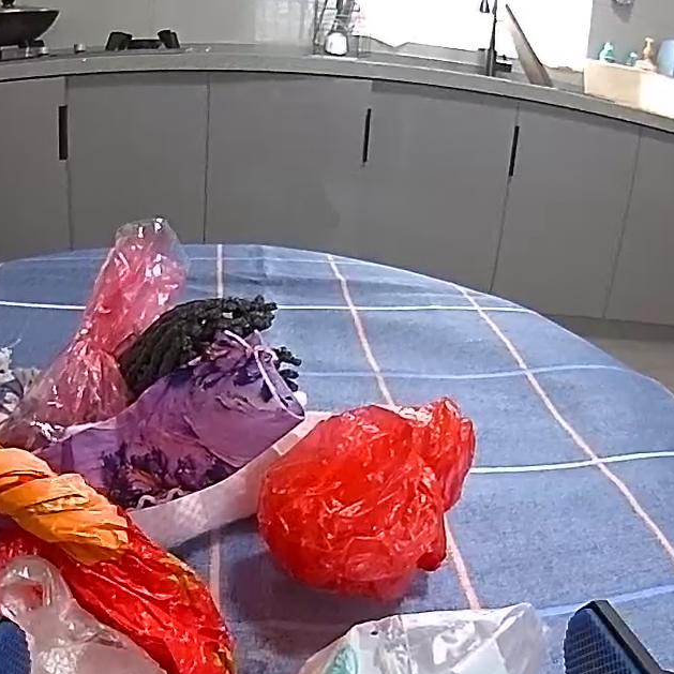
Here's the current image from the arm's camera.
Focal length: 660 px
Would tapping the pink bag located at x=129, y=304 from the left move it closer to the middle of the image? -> yes
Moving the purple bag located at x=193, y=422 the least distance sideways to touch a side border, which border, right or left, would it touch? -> left
